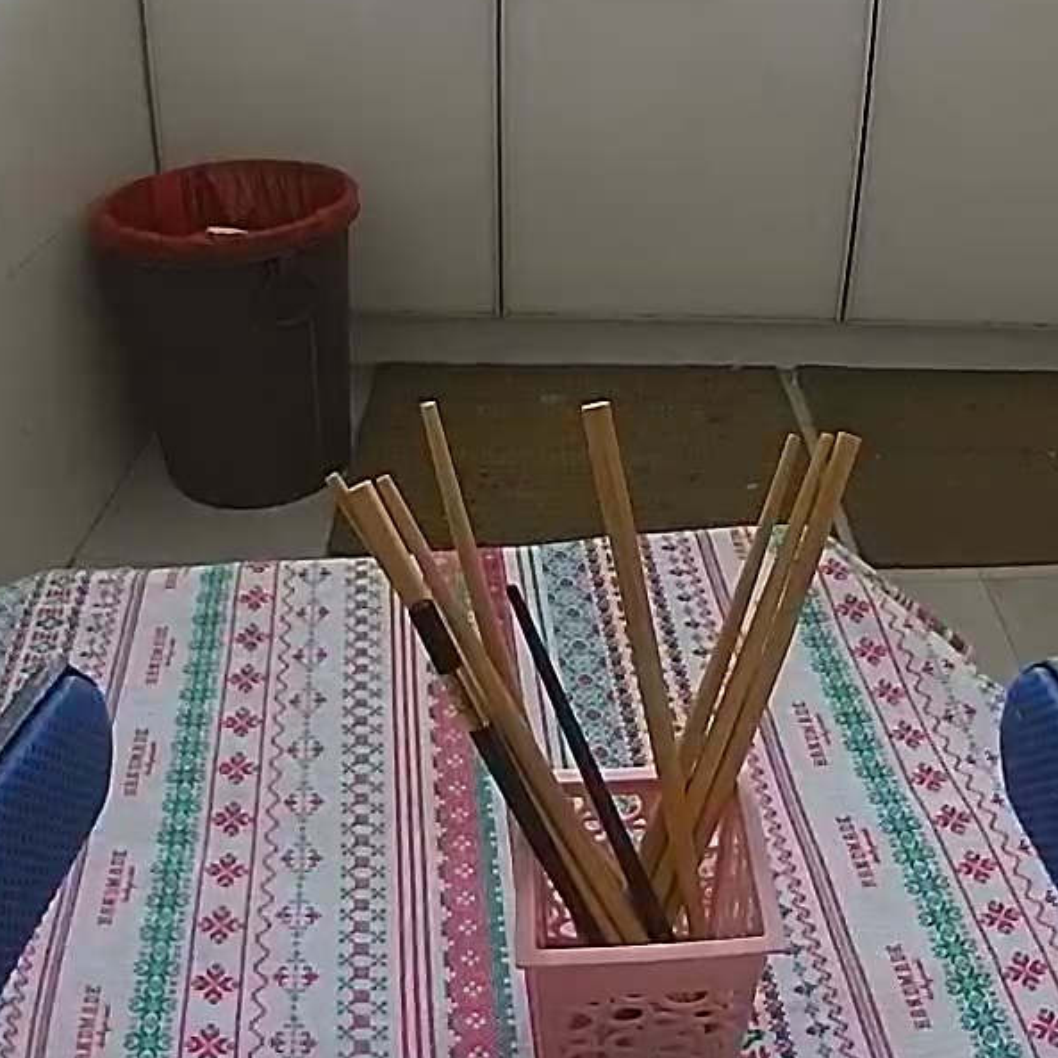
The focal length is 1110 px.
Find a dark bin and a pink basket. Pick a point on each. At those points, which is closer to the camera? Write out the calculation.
Dark bin: at (220, 263), depth ≈ 95.8 cm
Pink basket: at (616, 1012), depth ≈ 30.1 cm
Compare the depths: 30.1 < 95.8
Closer to the camera: pink basket
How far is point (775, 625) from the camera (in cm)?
34.1
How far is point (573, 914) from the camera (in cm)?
32.1
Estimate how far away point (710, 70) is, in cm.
115.8
